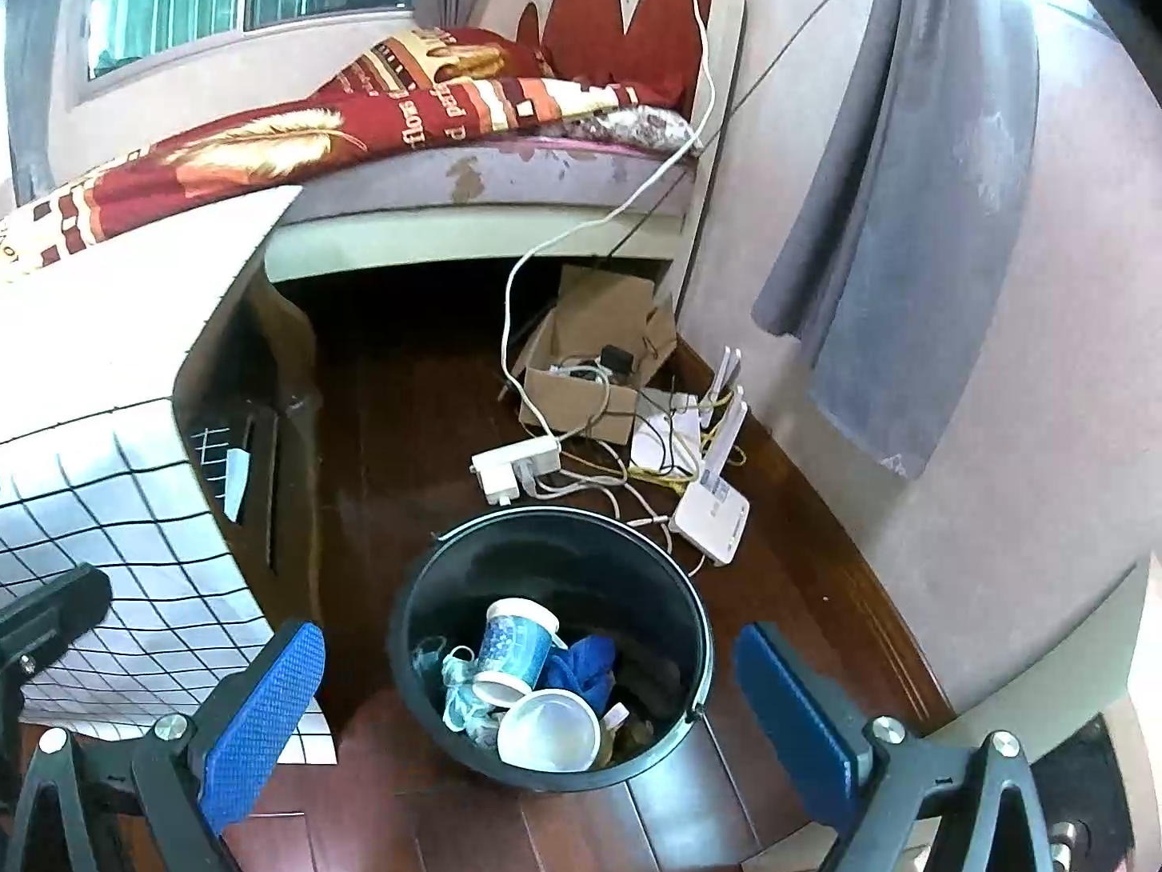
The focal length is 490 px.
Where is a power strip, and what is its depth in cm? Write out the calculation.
Pixel: (519, 462)
Edge pixels: (479, 483), (560, 459)
Span in pixels = sqrt((560 - 479)^2 + (483 - 459)^2) = 84 px
Physical span ≈ 12.9 cm
Depth = focal length * physical span / span in pixels = 490 * 12.9 / 84 = 75.2 cm
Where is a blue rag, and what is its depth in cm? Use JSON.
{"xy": [587, 662], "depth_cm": 42.1}
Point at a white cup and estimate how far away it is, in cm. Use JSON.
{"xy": [551, 730], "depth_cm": 40.1}
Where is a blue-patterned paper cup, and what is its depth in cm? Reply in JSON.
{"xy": [515, 654], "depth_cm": 41.1}
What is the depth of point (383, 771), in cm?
46.0
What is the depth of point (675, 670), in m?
0.382
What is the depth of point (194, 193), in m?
0.497
